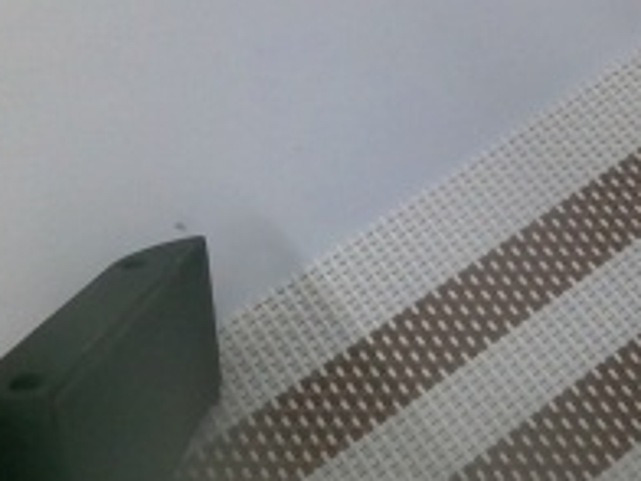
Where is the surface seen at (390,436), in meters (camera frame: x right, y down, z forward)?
(0.010, 0.028, 0.100)

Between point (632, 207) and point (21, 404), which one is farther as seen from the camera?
point (632, 207)

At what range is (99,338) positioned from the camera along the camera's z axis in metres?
0.07

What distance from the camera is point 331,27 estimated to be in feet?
0.41

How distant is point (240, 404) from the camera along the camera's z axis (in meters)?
0.10

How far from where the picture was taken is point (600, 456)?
0.09m

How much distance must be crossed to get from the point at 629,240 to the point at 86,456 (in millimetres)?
79

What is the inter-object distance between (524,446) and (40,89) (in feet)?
0.33

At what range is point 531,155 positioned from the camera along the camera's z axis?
0.11 metres

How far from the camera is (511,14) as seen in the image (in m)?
0.12

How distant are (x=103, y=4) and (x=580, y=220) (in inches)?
3.66

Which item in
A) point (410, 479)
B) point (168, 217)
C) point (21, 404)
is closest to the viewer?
point (21, 404)

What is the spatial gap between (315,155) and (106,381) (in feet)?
0.19

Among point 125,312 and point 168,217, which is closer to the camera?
point 125,312

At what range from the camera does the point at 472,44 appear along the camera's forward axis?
0.12 meters

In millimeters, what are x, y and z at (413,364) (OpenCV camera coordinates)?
(14, 18, 103)

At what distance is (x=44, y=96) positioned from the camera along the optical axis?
130mm

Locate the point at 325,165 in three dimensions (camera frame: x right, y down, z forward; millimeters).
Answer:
(1, -12, 117)

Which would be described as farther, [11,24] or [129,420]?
[11,24]

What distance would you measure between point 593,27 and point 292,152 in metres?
0.06

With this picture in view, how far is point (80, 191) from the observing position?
12.2 cm

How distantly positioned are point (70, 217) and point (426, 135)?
0.192 feet

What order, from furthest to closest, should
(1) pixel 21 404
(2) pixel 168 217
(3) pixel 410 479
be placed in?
(2) pixel 168 217
(3) pixel 410 479
(1) pixel 21 404
